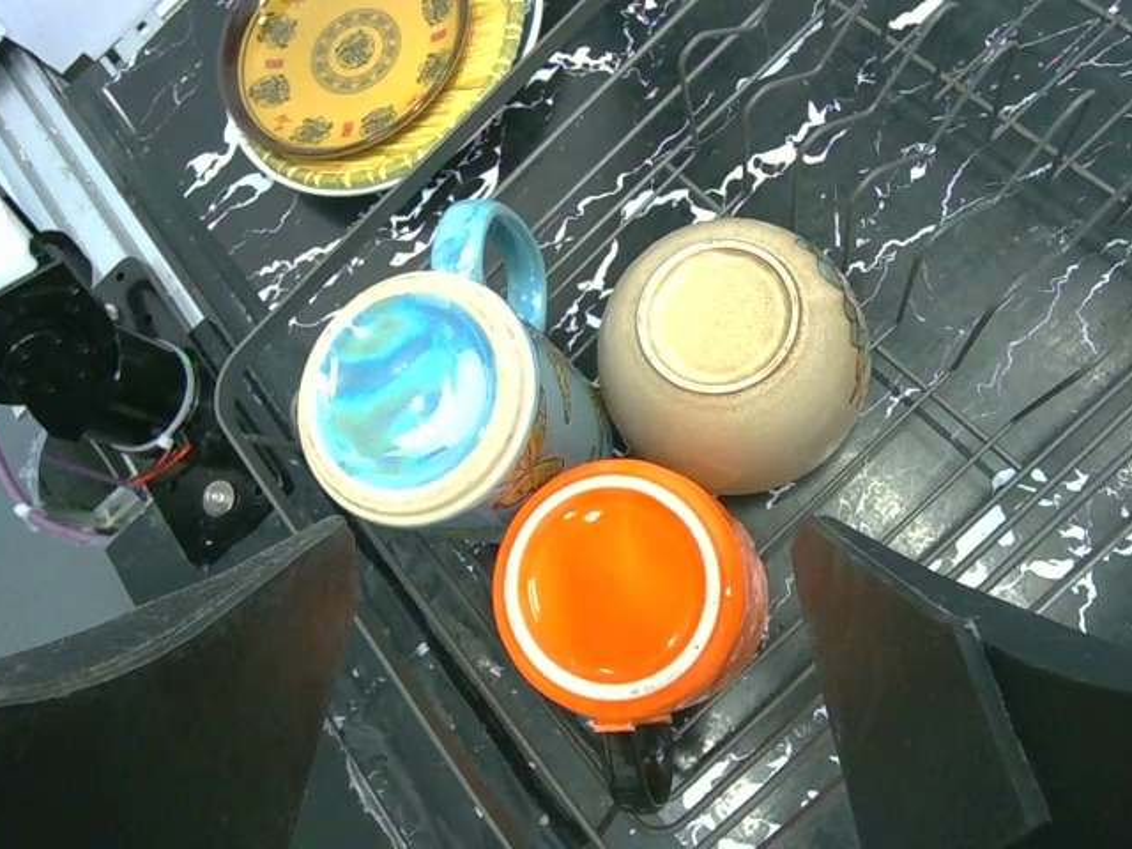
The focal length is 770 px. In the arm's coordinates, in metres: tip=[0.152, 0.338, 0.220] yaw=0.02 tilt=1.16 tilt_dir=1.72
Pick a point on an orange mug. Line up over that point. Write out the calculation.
Orange mug: pixel (630, 579)
Where the gripper would land: (664, 569)
Offset right in the picture ≈ -0.011 m
Offset up in the picture ≈ -0.003 m
Picture right, in the arm's axes = (cos(yaw), sin(yaw)) = (cos(0.02), sin(0.02)) = (1.000, 0.020)
Picture up, in the arm's axes = (-sin(yaw), cos(yaw)) = (-0.020, 1.000)
Move = offset right × picture right + offset up × picture up = -0.011 × (1.000, 0.020) + (-0.003) × (-0.020, 1.000) = (-0.011, -0.003) m
Goal = tip + move = (0.152, 0.338) + (-0.011, -0.003) = (0.141, 0.335) m
Length of the move = √((-0.011)² + (-0.003)²) = 0.011 m
Already lined up (within 0.02 m)? 0.011 < 0.02, so yes
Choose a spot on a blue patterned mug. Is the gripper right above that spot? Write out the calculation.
Blue patterned mug: pixel (451, 411)
Where the gripper would land: (664, 569)
Offset right in the picture ≈ -0.058 m
Offset up in the picture ≈ 0.047 m
Picture right, in the arm's axes = (cos(yaw), sin(yaw)) = (cos(0.02), sin(0.02)) = (1.000, 0.020)
Picture up, in the arm's axes = (-sin(yaw), cos(yaw)) = (-0.020, 1.000)
Move = offset right × picture right + offset up × picture up = -0.058 × (1.000, 0.020) + 0.047 × (-0.020, 1.000) = (-0.059, 0.046) m
Goal = tip + move = (0.152, 0.338) + (-0.059, 0.046) = (0.093, 0.384) m
Length of the move = √((-0.059)² + 0.046²) = 0.075 m
Lined up (within 0.02 m)? 0.075 ≥ 0.02, so no
